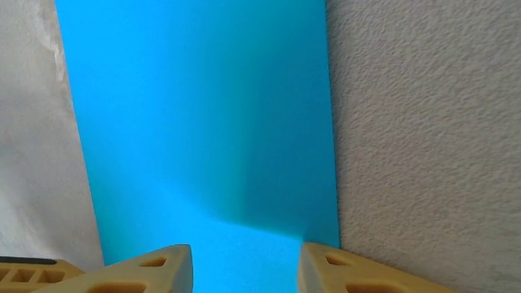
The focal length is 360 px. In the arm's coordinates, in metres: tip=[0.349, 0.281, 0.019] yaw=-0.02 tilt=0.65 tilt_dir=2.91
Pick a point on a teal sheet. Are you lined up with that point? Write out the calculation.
Teal sheet: at (191, 10)
Where the gripper would land if lowered vertically: (262, 246)
Gap right in the image ~ -0.021 m
Gap up in the image ~ 0.061 m
Image right, in the arm's axes = (cos(yaw), sin(yaw)) = (cos(-0.02), sin(-0.02)) = (1.000, -0.020)
Image up, in the arm's axes = (-sin(yaw), cos(yaw)) = (0.020, 1.000)
Move = gap right * image right + gap up * image up = -0.021 * (1.000, -0.020) + 0.061 * (0.020, 1.000) = (-0.020, 0.061) m
Target = tip + move = (0.349, 0.281) + (-0.020, 0.061) = (0.329, 0.342) m
Length of the move = sqrt((-0.020)**2 + 0.061**2) = 0.064 m
Lined up (within 0.02 m)? 0.064 >= 0.02, so no
